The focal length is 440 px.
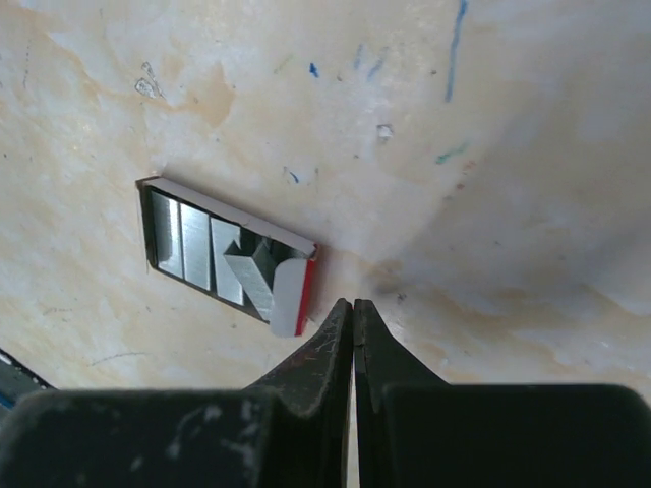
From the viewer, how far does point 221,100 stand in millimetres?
141

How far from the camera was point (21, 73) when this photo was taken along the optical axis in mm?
175

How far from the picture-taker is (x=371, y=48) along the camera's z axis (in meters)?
0.112

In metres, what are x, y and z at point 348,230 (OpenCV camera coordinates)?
(0.008, -0.004, 0.144)

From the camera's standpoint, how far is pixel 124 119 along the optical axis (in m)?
0.163

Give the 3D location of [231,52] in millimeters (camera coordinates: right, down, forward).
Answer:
(-27, -56, 131)

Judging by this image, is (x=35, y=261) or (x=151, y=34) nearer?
(x=151, y=34)

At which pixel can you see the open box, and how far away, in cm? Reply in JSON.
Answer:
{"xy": [289, 297], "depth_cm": 15.6}

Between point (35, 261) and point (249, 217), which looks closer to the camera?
point (249, 217)

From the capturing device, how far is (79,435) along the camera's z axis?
3.3 cm

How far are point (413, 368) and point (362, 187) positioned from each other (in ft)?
0.209

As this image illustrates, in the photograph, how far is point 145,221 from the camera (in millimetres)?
175

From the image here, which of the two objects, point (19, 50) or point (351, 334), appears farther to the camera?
point (19, 50)

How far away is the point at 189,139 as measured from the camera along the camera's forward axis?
0.507 feet

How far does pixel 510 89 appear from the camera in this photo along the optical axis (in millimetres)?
102

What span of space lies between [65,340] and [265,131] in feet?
0.707

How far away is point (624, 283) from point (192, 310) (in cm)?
17.0

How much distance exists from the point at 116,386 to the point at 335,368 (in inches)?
9.47
